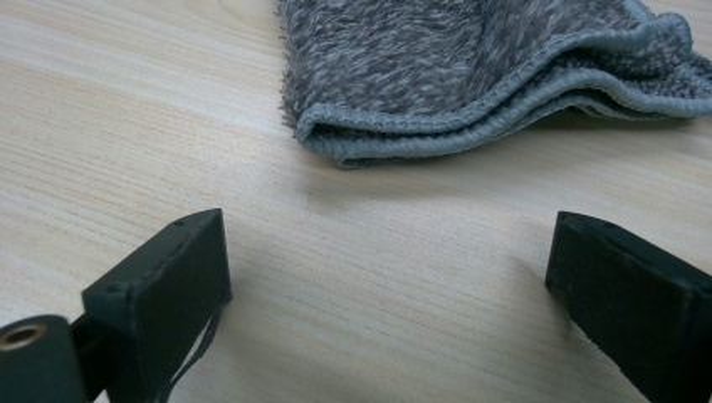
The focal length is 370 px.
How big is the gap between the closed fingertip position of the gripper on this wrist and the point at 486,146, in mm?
44

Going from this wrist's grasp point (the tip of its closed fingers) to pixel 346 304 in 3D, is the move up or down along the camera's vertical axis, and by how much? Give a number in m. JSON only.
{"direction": "down", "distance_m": 0.021}

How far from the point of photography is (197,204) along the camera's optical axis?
4.40 inches

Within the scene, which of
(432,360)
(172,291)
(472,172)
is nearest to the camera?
(172,291)

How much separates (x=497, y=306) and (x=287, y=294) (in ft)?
0.185

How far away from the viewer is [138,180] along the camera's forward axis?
0.380 feet

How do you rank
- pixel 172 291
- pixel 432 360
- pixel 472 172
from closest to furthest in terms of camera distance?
pixel 172 291 → pixel 432 360 → pixel 472 172

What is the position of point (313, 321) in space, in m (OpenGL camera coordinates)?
(-0.011, -0.032, -0.095)

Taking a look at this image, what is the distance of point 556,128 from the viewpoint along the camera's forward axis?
0.413 feet

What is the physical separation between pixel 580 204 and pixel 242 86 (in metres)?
0.121

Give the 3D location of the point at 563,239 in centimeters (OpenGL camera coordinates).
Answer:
(4.7, -0.9, -8.1)

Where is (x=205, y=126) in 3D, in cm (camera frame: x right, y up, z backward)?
(-5.2, 2.6, -12.6)

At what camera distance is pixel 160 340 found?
0.200 ft

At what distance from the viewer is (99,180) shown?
116 mm

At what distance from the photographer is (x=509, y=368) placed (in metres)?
0.090

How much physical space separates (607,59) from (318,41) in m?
0.084

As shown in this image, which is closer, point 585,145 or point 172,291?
point 172,291

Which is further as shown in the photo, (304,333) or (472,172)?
(472,172)

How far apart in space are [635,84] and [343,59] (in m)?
0.088

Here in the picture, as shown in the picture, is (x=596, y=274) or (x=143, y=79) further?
(x=143, y=79)

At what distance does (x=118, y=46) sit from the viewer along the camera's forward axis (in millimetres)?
146

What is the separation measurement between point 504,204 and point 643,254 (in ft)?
0.162

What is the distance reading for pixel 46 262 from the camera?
0.338ft

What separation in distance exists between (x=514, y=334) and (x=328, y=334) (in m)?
0.048

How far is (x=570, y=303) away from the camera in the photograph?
82mm

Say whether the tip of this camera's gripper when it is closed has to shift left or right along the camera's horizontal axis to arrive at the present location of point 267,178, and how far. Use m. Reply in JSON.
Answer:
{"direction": "left", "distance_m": 0.037}

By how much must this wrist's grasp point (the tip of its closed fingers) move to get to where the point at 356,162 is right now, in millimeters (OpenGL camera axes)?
(-8, 19, -5)
